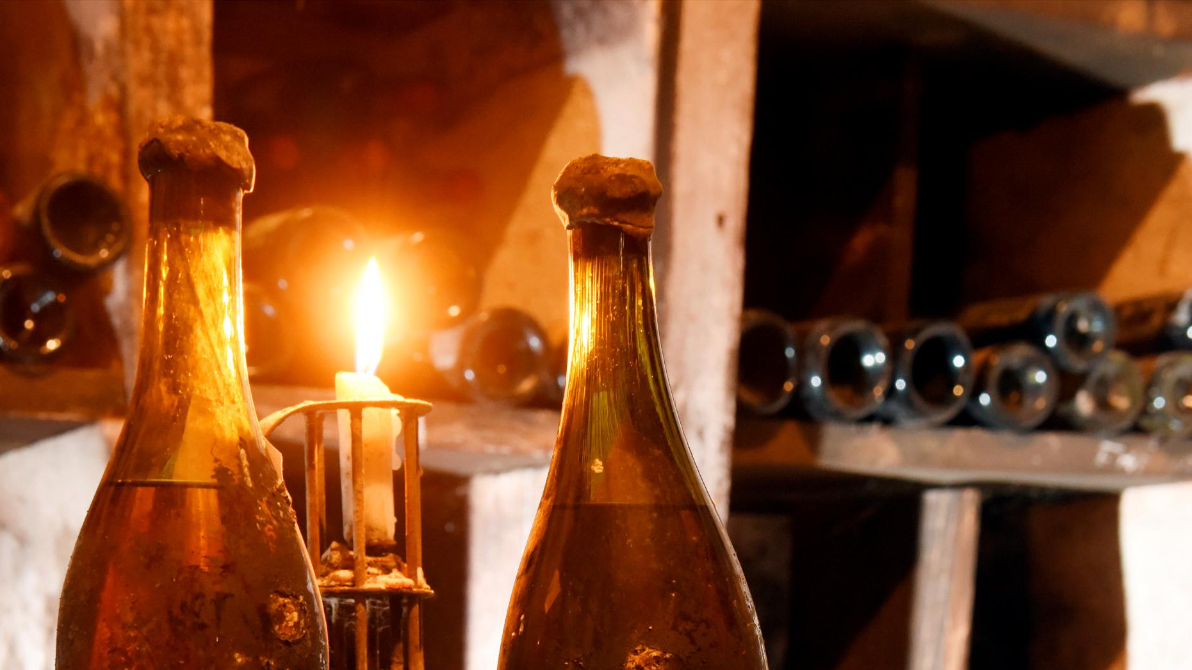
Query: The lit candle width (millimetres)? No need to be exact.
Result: 26 mm.
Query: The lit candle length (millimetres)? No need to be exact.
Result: 124 mm.
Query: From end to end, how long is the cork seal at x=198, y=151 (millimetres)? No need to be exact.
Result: 42 mm.
